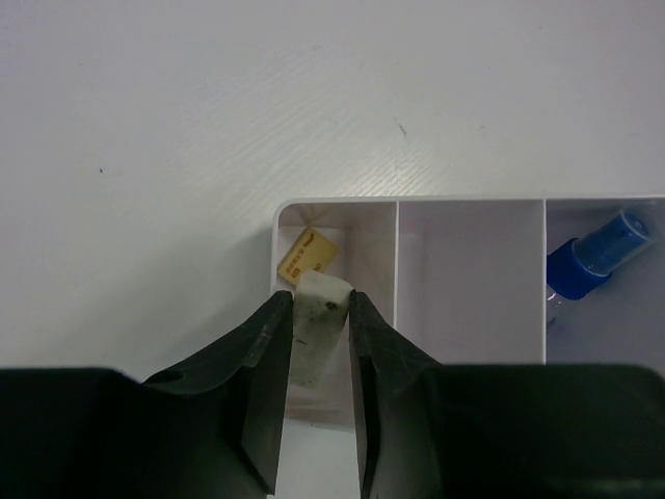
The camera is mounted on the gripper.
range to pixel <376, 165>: 10 in.
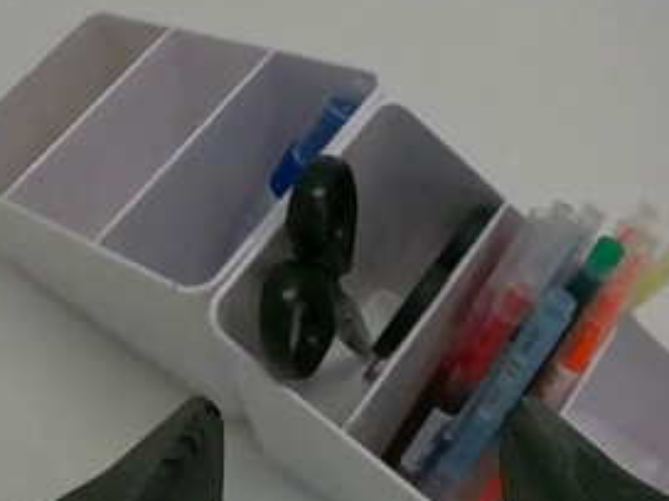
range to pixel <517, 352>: 12 in.
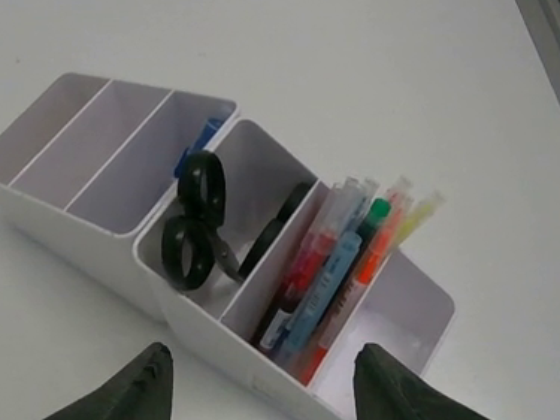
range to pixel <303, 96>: 19 in.
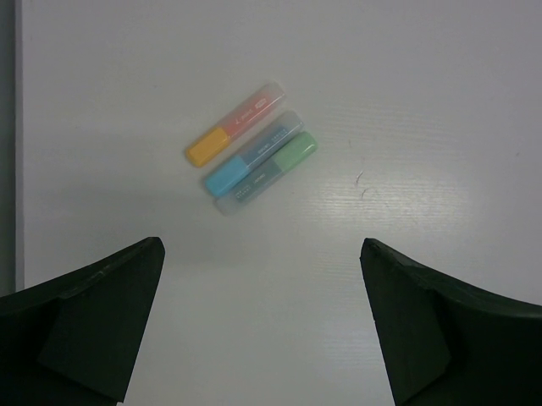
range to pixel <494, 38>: 14 in.
